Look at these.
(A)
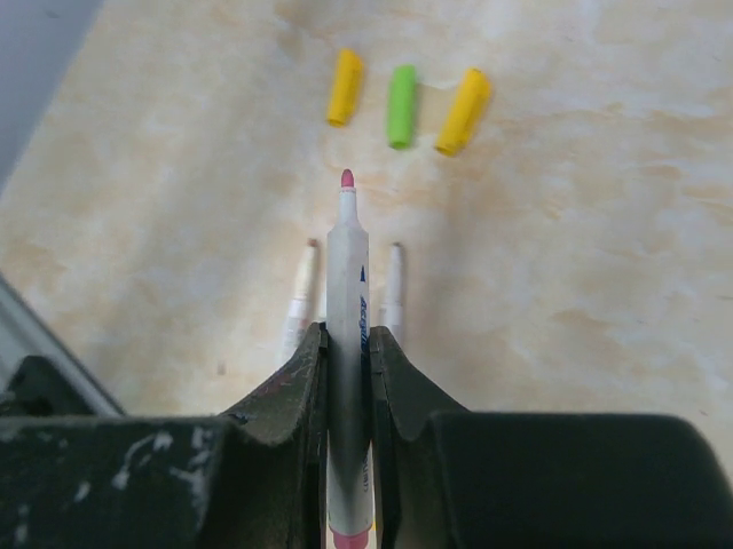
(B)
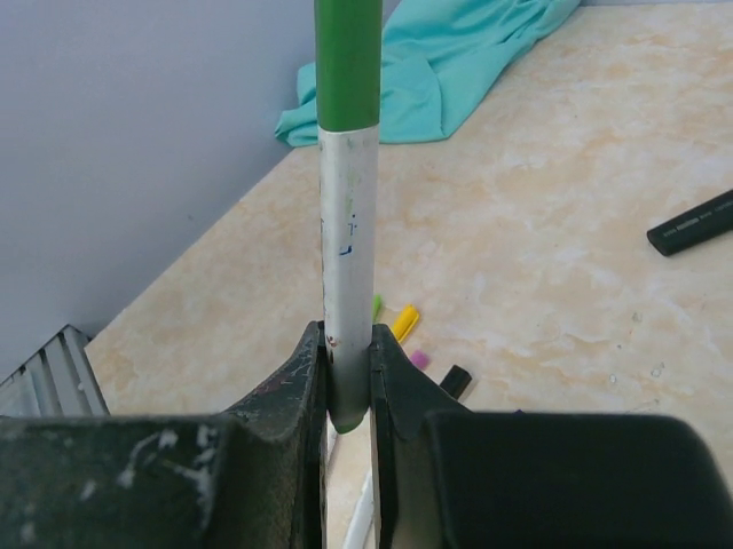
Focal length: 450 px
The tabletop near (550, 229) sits 363mm from the camera.
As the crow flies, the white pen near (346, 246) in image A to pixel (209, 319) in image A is 156mm.
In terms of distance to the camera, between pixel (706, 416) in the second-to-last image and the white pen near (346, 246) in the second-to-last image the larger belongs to pixel (706, 416) in the second-to-last image.
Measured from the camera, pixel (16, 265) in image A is 348mm away.
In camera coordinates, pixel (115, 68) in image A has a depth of 342mm.
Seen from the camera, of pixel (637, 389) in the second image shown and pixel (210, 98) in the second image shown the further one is pixel (210, 98) in the second image shown.
